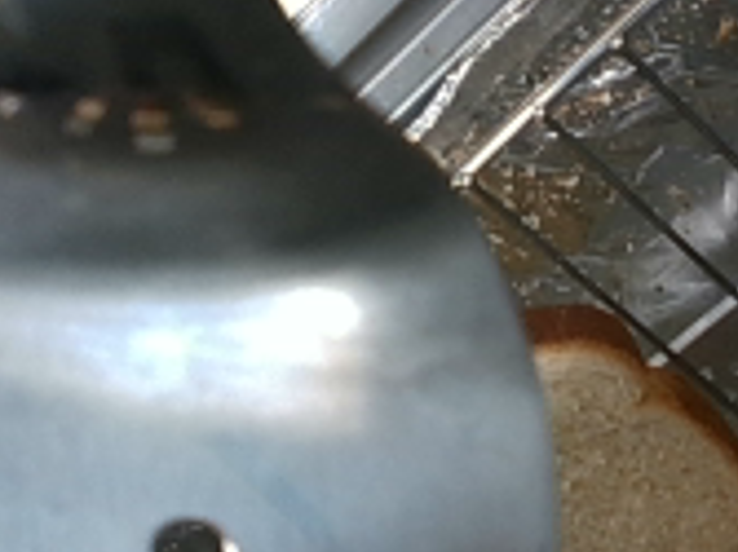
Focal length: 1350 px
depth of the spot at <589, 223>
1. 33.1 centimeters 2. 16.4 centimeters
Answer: 1
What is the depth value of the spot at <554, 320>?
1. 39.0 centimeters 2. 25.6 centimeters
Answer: 2
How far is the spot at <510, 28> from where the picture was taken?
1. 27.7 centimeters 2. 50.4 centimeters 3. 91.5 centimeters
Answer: 1
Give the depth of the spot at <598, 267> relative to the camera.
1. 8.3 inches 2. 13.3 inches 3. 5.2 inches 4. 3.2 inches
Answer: 2
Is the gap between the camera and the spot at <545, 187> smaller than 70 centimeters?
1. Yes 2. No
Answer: 1
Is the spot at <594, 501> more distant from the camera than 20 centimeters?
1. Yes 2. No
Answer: 1
